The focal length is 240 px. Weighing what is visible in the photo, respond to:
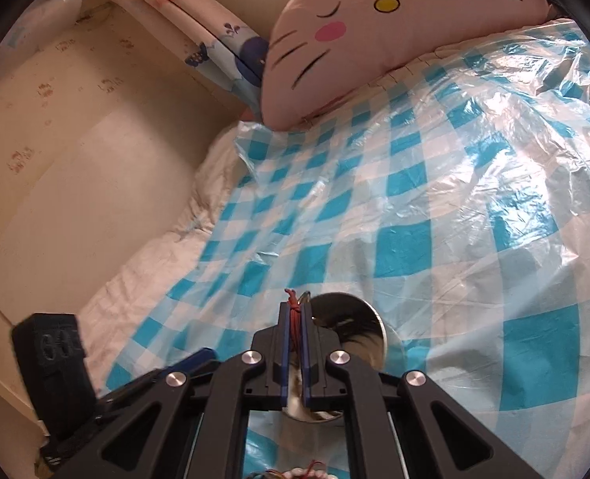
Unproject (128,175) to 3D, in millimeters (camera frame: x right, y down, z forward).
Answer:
(-614, -247, 716)

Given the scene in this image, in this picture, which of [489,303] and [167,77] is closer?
[489,303]

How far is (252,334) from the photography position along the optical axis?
27.3cm

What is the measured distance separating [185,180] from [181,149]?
0.495 ft

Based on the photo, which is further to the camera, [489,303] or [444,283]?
[444,283]

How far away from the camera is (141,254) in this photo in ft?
1.893

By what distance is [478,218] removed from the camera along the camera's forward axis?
0.159 m

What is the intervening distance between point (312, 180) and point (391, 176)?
0.203m

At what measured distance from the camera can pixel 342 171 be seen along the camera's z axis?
1.332 ft

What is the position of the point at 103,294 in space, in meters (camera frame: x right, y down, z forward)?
(-0.482, 0.130, 0.454)

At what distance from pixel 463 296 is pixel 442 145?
0.212 m

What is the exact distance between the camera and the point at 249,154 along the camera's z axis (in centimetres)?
64.5

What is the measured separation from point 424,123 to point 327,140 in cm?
29.2

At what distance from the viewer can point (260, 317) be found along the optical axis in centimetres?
27.4

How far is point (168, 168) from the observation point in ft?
2.745

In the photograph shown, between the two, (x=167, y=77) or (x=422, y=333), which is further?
(x=167, y=77)

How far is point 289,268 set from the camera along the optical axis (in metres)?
0.305
